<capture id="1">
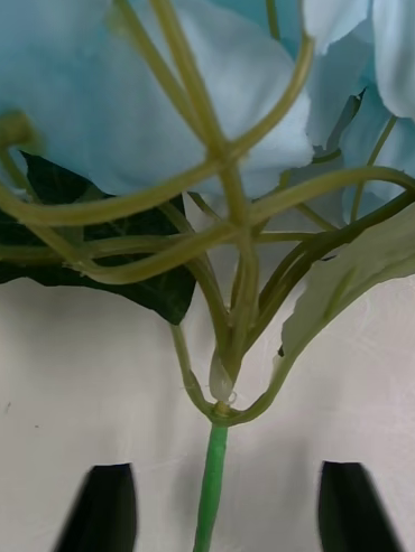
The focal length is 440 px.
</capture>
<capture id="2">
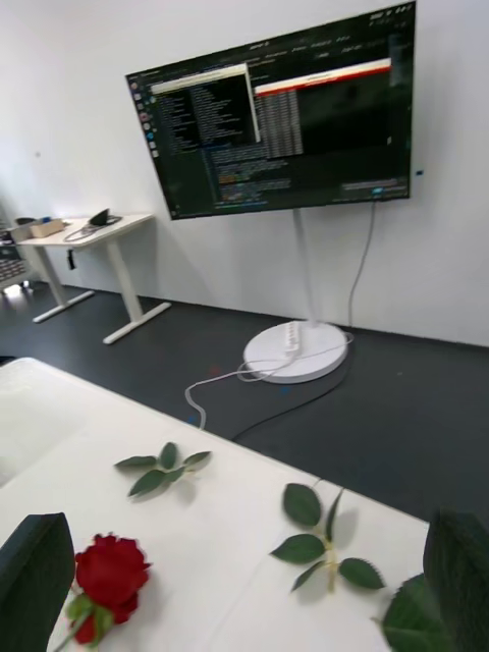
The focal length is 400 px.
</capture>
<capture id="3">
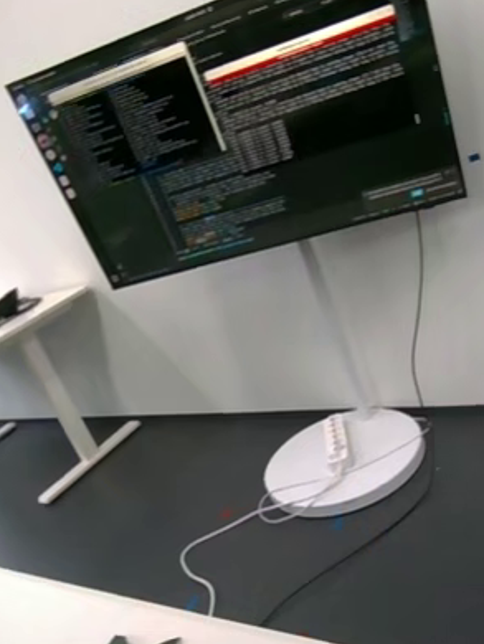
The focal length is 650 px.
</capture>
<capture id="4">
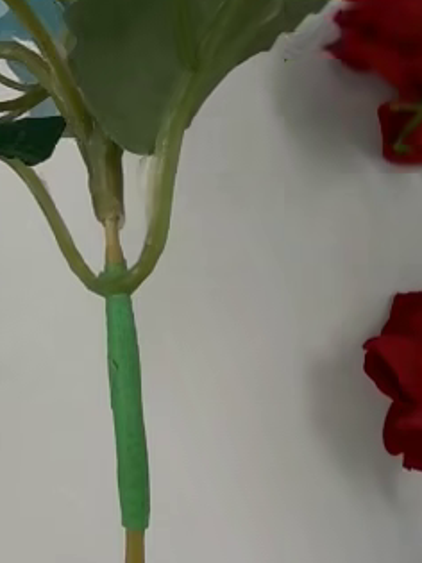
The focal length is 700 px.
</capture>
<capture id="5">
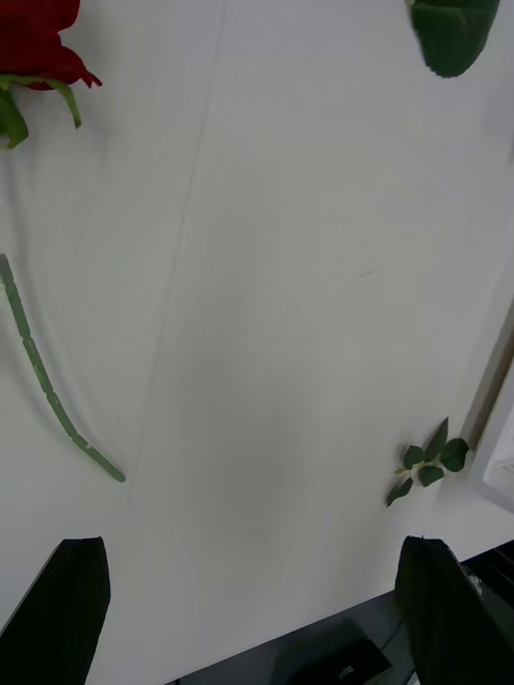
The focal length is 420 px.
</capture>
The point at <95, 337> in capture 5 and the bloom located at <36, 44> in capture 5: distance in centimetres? 14.7 cm
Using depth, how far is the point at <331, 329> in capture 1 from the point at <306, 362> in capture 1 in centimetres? 1.1 cm
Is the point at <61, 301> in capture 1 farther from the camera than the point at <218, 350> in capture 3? nope
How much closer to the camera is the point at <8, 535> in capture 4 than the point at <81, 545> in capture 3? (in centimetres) 202.4 cm
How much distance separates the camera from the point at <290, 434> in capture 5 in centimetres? 37.1 cm
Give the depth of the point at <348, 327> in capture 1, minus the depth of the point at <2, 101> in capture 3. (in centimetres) -244.7 cm
